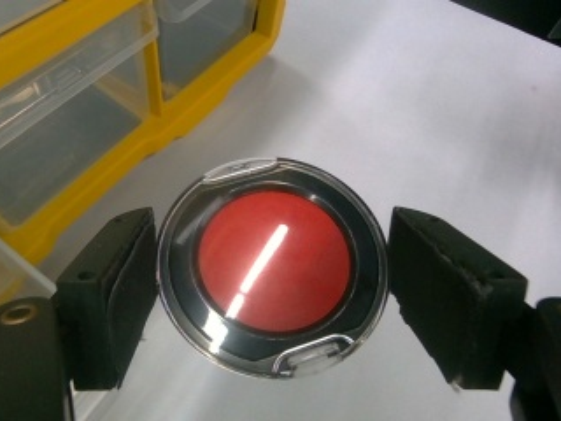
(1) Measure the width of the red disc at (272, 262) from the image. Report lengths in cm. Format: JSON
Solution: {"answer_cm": 3.4}
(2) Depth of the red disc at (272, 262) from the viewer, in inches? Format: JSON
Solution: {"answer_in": 3.4}
